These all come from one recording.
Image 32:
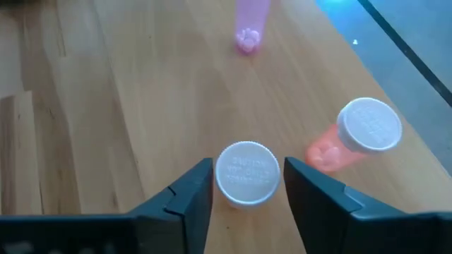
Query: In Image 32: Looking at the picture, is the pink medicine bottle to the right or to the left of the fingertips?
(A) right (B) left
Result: (A)
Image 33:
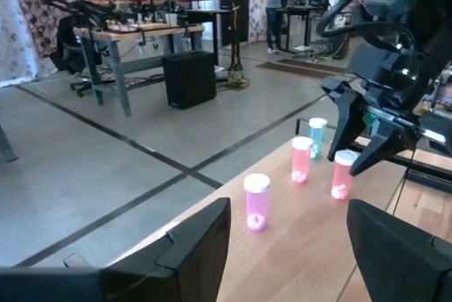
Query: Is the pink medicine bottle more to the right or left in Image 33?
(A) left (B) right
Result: (B)
